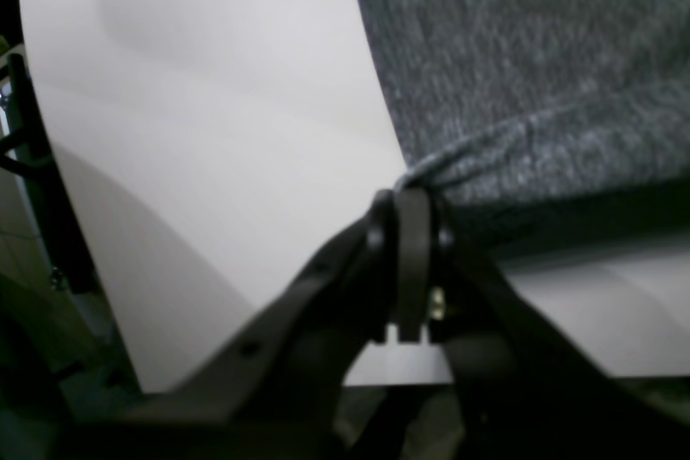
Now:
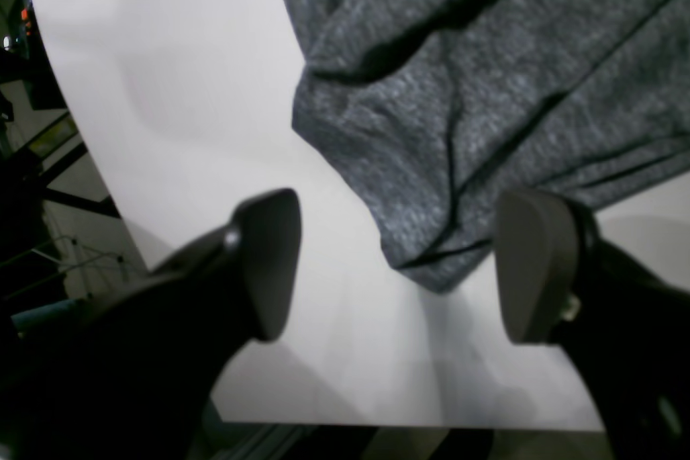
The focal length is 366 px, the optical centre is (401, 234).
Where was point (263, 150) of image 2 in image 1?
[275, 81]
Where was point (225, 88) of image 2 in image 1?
[241, 7]
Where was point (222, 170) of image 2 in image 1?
[216, 98]
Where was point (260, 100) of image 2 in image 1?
[284, 26]
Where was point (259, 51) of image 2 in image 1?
out of view
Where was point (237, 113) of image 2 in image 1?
[249, 37]
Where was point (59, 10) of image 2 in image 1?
out of view
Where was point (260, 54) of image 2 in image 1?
out of view
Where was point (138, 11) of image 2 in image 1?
out of view
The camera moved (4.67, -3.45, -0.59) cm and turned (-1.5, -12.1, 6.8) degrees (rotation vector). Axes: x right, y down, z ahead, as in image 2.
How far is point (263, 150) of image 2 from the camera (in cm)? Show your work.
In image 1: (275, 81)
Lens distortion: small
Without the rotation = (275, 81) rotated by (1.5, 12.1, -6.8) degrees = (339, 89)
Shift in x = 339 − 263 = 76 px
Pixels from centre = 339 − 401 = -62 px
Depth = (focal length × move right − pixels from centre × move ahead) ÷ shift = (366 × 4.67 − (-62) × (-0.59)) ÷ 76 = (1709.22 − 36.58) ÷ 76 = 1672.64 ÷ 76 = 22.0 cm
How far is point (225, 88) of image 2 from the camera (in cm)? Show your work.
In image 1: (241, 7)
Lens distortion: small
Without the rotation = (241, 7) rotated by (1.5, 12.1, -6.8) degrees = (300, 26)
Shift in x = 300 − 225 = 75 px
Pixels from centre = 300 − 401 = -101 px
Depth = (focal length × move right − pixels from centre × move ahead) ÷ shift = (366 × 4.67 − (-101) × (-0.59)) ÷ 75 = (1709.22 − 59.59) ÷ 75 = 1649.63 ÷ 75 = 22.0 cm
